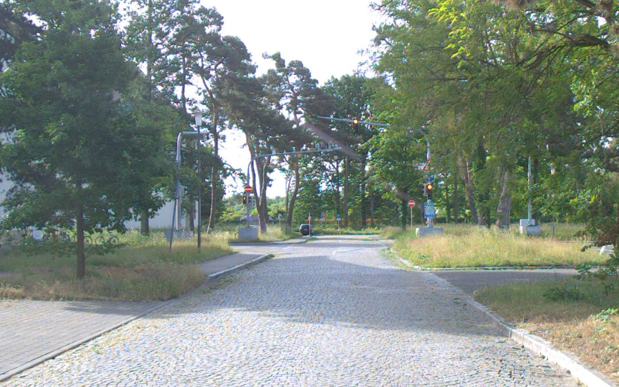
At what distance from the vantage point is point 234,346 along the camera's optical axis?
10086 millimetres

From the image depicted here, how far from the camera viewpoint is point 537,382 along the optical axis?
764 centimetres

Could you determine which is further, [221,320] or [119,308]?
[119,308]

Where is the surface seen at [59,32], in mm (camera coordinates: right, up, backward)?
(-6073, 3723, -20205)

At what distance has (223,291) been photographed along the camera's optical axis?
18838mm

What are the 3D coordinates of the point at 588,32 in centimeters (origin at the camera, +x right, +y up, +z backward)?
(569, 314, -1624)

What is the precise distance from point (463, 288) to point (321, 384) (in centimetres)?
1181

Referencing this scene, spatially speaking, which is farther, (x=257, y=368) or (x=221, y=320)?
(x=221, y=320)

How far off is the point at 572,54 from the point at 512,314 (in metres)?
6.19

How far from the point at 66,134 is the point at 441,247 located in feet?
51.5

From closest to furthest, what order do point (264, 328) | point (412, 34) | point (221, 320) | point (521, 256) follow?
point (264, 328) < point (221, 320) < point (412, 34) < point (521, 256)

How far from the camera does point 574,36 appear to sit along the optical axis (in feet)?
50.2

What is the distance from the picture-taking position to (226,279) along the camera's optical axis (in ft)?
76.9

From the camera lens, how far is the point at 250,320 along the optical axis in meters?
12.7

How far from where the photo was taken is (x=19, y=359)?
33.0 ft

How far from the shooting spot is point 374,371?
8238 millimetres

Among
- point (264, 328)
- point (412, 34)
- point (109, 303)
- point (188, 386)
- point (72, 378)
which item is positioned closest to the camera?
point (188, 386)

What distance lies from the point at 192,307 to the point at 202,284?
5.08m

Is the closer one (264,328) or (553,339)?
(553,339)

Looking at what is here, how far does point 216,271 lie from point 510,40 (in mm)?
12926

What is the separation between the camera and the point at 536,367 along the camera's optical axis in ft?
27.3

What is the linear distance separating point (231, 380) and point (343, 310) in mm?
6302

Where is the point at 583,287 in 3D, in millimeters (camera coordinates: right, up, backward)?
(5185, -1690, -14946)
